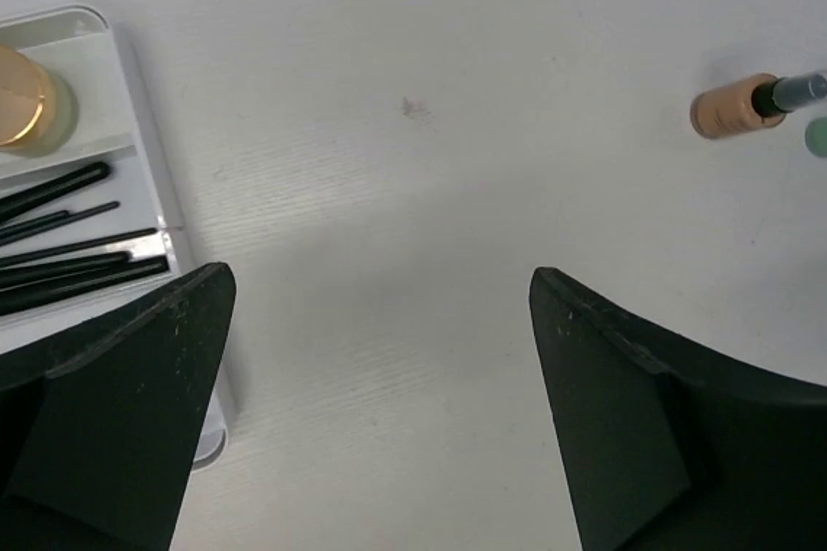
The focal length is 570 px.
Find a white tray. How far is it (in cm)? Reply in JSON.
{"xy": [74, 42], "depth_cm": 34.1}
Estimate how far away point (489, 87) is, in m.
0.388
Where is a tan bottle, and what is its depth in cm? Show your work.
Location: (747, 105)
Edges: (757, 74), (768, 126)
Size in pixels = sqrt((768 - 757)^2 + (126 - 74)^2) = 53 px
Physical size: about 3.5 cm
Depth = focal length * physical size / size in pixels = 570 * 3.5 / 53 = 37.6 cm
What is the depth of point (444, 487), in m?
0.377
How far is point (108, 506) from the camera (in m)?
0.089
